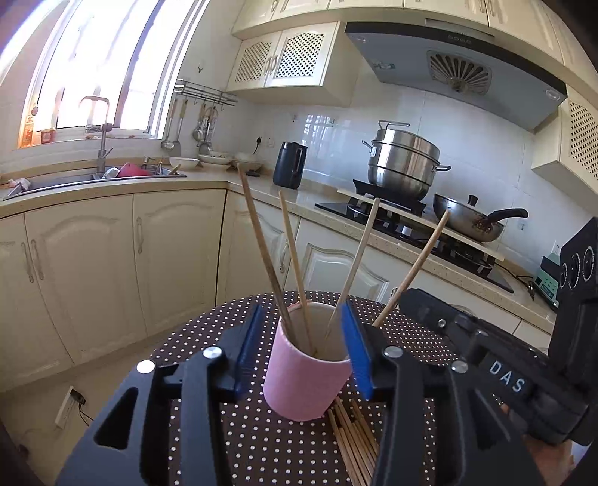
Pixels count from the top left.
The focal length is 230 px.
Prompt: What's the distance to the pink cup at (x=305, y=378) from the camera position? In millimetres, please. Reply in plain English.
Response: 164 mm, roughly.

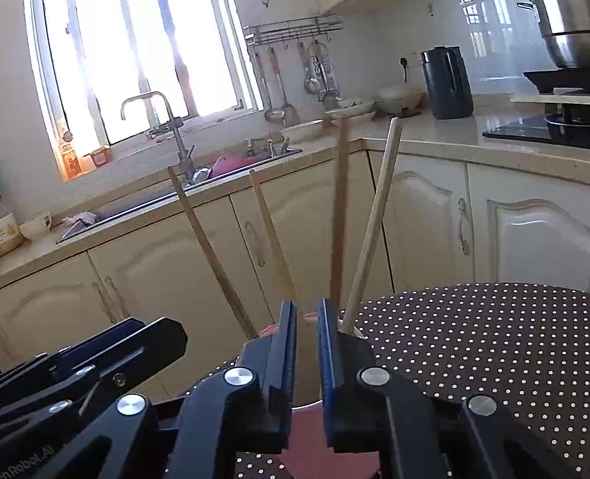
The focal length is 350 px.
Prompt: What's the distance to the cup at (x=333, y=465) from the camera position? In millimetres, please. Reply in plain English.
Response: 179 mm, roughly.

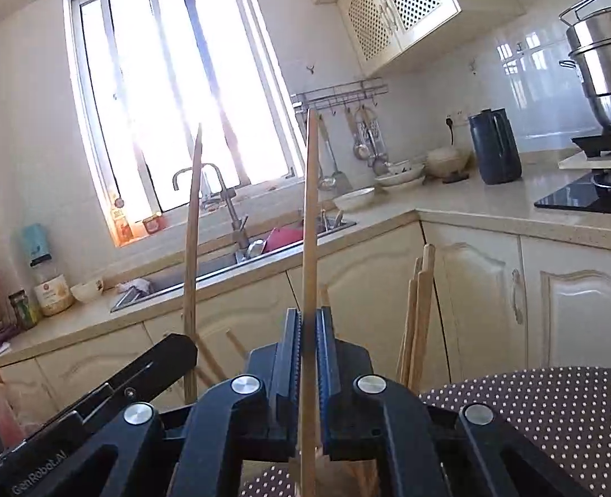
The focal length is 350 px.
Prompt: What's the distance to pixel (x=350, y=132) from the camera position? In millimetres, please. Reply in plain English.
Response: 1473 mm, roughly.

